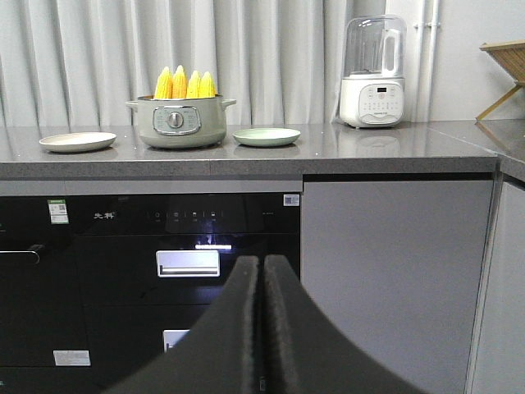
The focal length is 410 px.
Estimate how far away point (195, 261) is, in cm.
106.6
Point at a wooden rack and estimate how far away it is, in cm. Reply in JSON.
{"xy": [508, 69], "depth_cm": 134.9}
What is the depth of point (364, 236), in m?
1.04
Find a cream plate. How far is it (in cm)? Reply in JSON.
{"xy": [78, 142], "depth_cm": 116.7}
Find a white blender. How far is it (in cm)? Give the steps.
Position in the image: (373, 74)
Opposite edges: (371, 127), (372, 16)
Size in pixels = √((372 − 371)² + (127 − 16)²) = 111 px
Actual size ≈ 37.9 cm
Depth = focal length × actual size ÷ size in pixels = 410 × 37.9 ÷ 111 = 140.0 cm
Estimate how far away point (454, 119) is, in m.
1.53
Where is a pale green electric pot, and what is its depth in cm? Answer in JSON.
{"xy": [176, 123], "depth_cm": 103.1}
